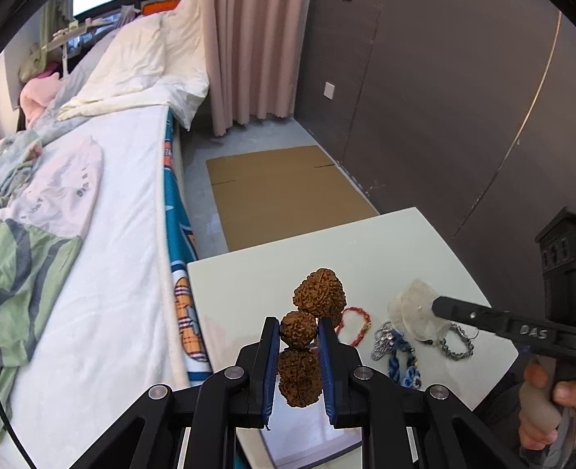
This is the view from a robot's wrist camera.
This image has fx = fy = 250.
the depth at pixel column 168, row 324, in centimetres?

I'd say 27.5 cm.

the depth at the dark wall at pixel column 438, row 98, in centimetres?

I'd say 65.9 cm.

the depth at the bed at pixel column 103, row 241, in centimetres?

I'd say 34.7 cm.

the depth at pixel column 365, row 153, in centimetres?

I'd say 112.5 cm.

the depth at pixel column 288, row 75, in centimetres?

I'd say 140.2 cm.

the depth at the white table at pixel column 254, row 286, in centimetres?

I'd say 32.8 cm.

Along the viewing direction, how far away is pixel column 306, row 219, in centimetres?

106.8 cm or so.

